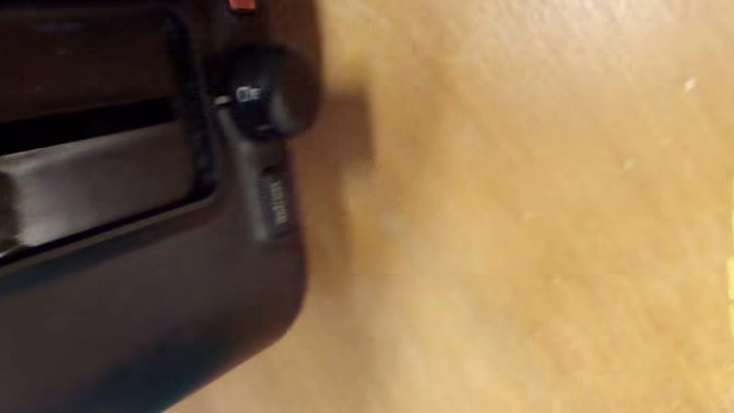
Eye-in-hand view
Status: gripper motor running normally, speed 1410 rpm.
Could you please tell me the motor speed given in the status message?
1410 rpm
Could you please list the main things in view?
Dark appliance with a knob, tan surface, yellow edge
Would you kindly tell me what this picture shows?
A slightly blurry close view shows part of a dark appliance, with a round black knob, resting on a light brown surface.
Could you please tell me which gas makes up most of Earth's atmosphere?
Nitrogen makes up most of Earth's atmosphere.
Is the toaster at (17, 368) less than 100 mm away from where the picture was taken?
No.
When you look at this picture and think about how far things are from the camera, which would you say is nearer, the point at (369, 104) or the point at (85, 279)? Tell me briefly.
The point at (85, 279), by the look of it.
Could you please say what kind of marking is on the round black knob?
Small, pale markings
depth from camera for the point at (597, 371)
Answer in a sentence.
It's about 308 mm away.
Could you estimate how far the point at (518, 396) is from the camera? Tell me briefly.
Depth: 330 mm.
